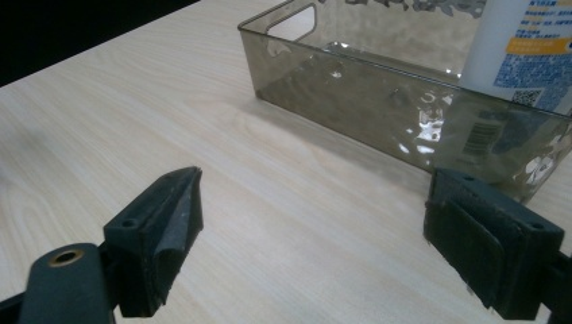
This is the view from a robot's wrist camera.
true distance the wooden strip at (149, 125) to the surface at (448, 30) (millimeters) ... no wooden strip in this image
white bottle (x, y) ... (520, 46)
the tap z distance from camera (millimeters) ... not in this picture
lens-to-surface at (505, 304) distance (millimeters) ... 68
